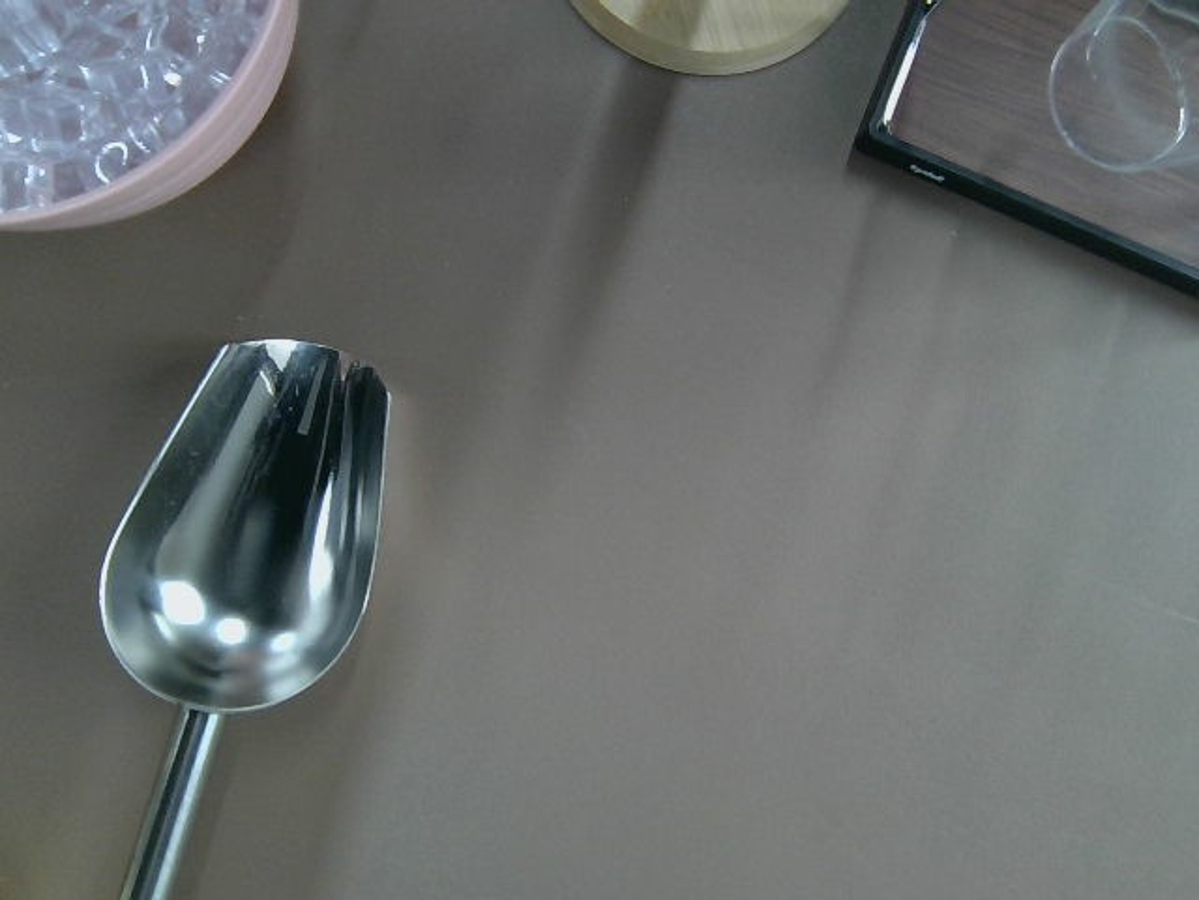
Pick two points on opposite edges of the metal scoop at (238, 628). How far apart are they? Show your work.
Real size ≈ 9.0 cm
Edge pixels: (105, 554), (321, 675)
Apparent size = √((321 - 105)² + (675 - 554)²) = 248 px
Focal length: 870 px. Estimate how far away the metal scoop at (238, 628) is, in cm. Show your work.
Distance = focal length × real size / apparent size = 870 × 9.0 / 248 = 31.6 cm
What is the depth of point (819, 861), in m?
0.379
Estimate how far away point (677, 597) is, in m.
0.375
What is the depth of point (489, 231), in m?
0.370
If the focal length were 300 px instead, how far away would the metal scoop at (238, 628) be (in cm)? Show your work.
Distance = focal length × real size / apparent size = 300 × 9.0 / 248 = 10.9 cm
